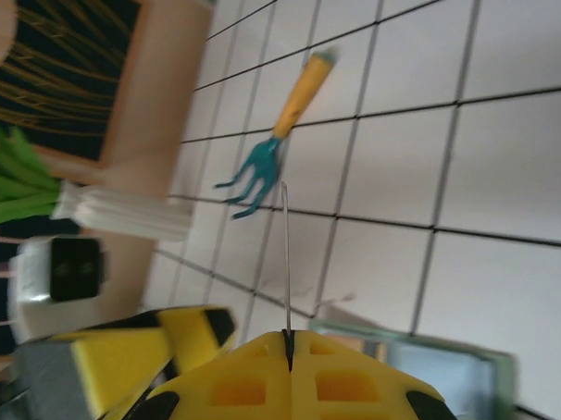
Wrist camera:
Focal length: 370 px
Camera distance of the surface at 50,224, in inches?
23.9

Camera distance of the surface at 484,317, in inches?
9.3

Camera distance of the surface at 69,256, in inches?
9.1

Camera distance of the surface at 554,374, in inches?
8.0

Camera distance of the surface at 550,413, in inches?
7.9

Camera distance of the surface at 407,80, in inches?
12.8

